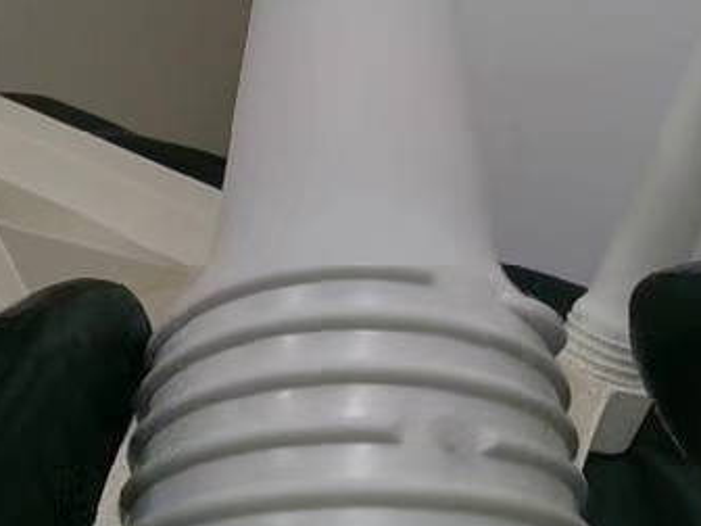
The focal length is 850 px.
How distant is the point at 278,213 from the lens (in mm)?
90

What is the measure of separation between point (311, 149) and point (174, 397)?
0.111 ft

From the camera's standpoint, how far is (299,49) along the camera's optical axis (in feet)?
0.359

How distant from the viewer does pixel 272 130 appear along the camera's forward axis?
102mm

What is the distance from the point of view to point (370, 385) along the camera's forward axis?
72mm

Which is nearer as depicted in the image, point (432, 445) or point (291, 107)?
point (432, 445)

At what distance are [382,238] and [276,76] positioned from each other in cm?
3.5

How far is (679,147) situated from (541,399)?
0.327 metres

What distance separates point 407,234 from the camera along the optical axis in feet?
0.281

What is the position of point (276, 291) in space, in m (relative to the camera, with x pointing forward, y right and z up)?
(0.080, -0.007, -0.003)

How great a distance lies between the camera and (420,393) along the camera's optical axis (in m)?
0.072

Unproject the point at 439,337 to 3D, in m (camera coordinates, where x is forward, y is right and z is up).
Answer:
(0.076, 0.008, -0.007)

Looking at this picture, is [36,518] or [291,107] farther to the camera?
[291,107]

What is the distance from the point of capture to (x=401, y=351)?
0.240 feet

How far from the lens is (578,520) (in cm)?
7.3

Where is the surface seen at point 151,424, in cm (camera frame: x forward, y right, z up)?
(7.9, -1.9, -1.5)

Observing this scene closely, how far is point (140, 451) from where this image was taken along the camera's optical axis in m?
0.081

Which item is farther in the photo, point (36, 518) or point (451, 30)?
point (451, 30)
